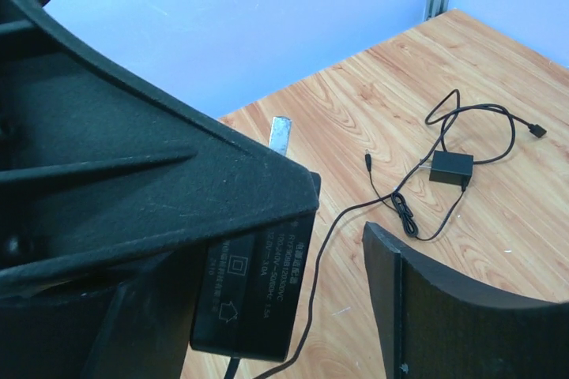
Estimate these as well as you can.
Prompt: How far laterally do the gripper fingers have to travel to be aligned with the black adapter at (x=256, y=260)? (in centimeters) Answer in JSON. Count right as positive.
Response: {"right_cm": -0.7}

Prompt: Can you tell how far the black adapter at (x=256, y=260) is from the camera? (in centimeters) Answer in JSON.
Response: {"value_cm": 10.1}

